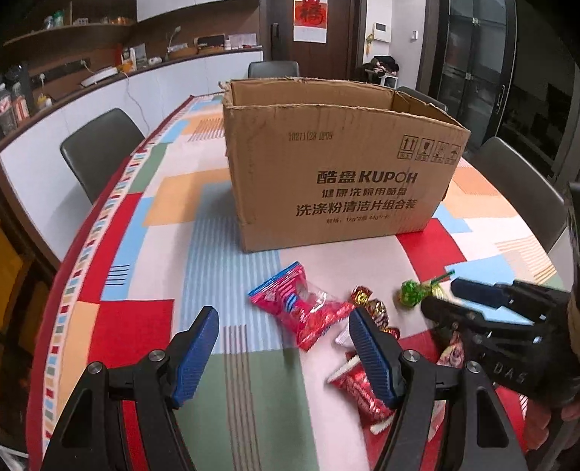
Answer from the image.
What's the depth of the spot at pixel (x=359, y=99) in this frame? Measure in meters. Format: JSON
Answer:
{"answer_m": 0.266}
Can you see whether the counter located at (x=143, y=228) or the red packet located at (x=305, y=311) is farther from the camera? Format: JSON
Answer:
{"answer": "counter"}
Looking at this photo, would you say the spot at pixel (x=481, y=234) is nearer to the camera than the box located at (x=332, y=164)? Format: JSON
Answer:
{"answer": false}
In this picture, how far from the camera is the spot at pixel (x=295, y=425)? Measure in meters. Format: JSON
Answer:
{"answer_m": 0.126}
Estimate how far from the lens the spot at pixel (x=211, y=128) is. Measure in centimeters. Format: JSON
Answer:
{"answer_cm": 52.3}
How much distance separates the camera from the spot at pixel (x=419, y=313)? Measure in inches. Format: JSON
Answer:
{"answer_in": 7.6}
